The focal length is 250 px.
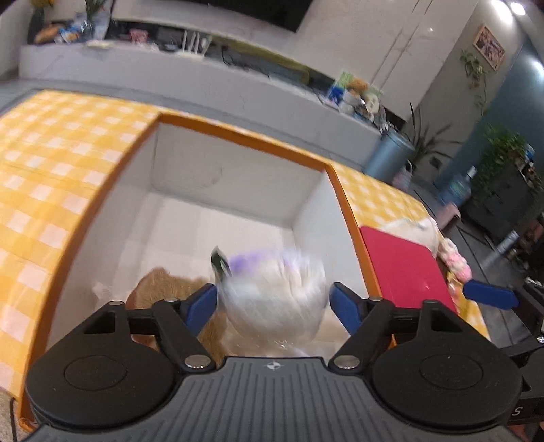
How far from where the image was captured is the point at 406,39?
1.272 metres

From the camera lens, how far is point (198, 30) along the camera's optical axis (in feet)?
4.133

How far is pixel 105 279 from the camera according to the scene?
17.8 cm

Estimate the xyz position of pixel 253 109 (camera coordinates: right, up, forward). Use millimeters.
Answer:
(-124, 742, 1495)

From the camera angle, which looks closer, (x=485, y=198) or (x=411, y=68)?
(x=411, y=68)

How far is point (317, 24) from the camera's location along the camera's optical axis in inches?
49.88

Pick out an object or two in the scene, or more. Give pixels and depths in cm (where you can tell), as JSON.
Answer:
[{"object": "orange-rimmed box", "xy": [238, 136], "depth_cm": 26.1}, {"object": "blurred wrapped bouquet", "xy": [272, 292]}, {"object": "brown plush", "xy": [160, 289], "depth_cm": 15.5}]

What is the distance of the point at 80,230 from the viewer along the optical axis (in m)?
0.121

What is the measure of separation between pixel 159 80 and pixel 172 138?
1.452 metres

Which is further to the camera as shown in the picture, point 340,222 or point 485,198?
point 485,198

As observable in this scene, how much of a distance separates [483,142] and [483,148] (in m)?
0.072

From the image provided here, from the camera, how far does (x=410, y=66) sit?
4.668 feet

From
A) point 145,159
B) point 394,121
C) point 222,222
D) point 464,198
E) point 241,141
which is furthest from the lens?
point 464,198

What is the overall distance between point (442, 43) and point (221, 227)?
2.174 meters

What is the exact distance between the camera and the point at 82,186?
0.838ft

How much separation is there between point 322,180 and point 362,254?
4.80 inches

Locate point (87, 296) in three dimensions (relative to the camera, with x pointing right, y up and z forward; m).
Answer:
(-0.129, -0.049, 0.137)

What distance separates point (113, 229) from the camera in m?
0.187
